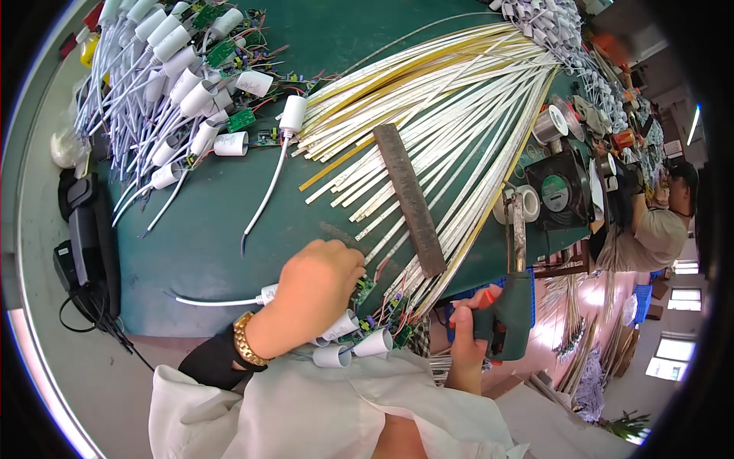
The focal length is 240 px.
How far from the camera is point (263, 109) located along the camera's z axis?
286 mm

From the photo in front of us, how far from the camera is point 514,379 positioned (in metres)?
1.080

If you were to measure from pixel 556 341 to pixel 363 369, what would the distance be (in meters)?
2.076

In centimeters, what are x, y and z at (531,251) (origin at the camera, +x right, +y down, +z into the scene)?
(33.9, 5.5, 35.9)

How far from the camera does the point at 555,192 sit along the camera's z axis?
279 mm

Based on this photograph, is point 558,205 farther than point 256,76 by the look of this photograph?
Yes

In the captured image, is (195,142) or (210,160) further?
(210,160)

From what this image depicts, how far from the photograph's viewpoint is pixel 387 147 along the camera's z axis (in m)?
0.290

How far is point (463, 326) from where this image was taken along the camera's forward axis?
228 mm

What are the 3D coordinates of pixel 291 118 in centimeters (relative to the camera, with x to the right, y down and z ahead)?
(-8.0, -12.7, 26.2)

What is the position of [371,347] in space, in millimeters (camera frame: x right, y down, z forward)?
(18, 146, 247)

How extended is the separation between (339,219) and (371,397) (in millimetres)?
216

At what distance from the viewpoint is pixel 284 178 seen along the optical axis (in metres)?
0.288

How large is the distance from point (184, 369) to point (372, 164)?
0.385 meters

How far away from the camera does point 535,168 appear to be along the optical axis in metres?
0.315

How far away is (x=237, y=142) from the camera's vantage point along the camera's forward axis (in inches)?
10.16

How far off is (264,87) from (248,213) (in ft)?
0.534

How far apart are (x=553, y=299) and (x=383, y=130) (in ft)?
6.068

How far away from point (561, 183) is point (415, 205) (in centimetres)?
25.6

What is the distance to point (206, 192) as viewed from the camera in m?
0.271

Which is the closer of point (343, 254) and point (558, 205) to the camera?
point (343, 254)
